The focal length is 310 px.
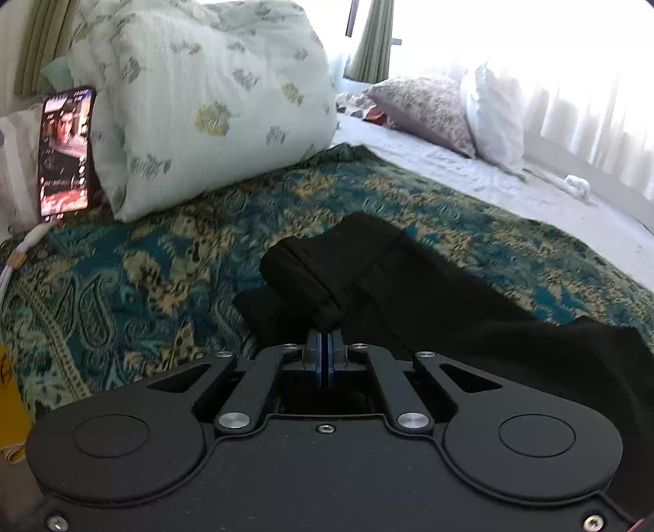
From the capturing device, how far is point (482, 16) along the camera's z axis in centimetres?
107.6

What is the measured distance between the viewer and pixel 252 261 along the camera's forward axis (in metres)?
0.265

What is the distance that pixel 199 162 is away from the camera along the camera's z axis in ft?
0.930

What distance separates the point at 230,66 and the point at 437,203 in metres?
0.365

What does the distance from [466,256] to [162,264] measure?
0.322 meters

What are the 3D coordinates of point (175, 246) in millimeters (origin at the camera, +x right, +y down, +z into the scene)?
(-136, -9, 252)

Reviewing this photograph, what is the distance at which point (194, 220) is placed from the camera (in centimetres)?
28.4

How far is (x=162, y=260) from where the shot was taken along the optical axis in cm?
23.5

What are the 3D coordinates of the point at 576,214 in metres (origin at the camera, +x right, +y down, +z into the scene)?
(0.736, -0.124, 0.663)

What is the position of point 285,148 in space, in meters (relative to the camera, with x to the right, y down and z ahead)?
(-0.056, -0.153, 0.409)

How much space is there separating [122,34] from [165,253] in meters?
0.263

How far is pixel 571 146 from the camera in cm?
112.4

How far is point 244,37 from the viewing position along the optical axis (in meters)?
0.391

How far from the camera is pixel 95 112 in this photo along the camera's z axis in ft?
0.804

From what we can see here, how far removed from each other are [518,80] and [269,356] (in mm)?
1750

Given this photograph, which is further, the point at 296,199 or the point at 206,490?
the point at 296,199

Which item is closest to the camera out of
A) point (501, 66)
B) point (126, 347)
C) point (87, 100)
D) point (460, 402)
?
point (460, 402)

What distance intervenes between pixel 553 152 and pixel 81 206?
180.7cm

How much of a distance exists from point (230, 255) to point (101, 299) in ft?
0.400

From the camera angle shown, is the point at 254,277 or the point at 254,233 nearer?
the point at 254,277

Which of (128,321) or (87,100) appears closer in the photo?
(128,321)

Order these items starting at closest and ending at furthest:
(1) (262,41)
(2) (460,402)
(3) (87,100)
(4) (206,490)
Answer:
(4) (206,490), (2) (460,402), (3) (87,100), (1) (262,41)

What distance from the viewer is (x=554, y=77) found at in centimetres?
102.8
